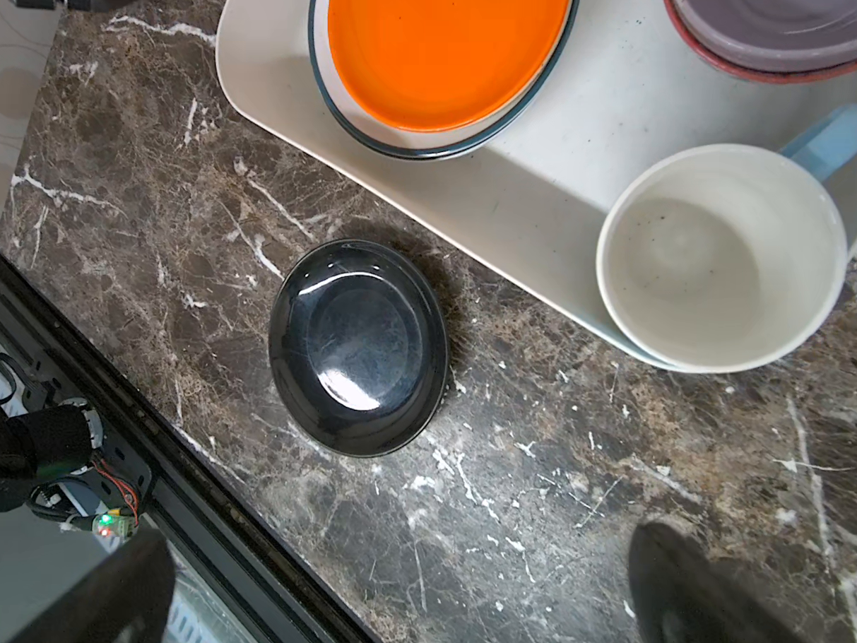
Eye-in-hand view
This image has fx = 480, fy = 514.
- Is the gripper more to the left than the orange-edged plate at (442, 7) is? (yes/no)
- yes
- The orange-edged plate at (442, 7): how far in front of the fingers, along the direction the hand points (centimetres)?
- 28.0 centimetres
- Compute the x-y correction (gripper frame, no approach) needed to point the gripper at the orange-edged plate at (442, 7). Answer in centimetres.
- right by 2.9 centimetres and up by 9.8 centimetres
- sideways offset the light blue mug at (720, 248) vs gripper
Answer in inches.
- right by 7.1 inches
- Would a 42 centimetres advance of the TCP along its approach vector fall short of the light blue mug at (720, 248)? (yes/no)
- no
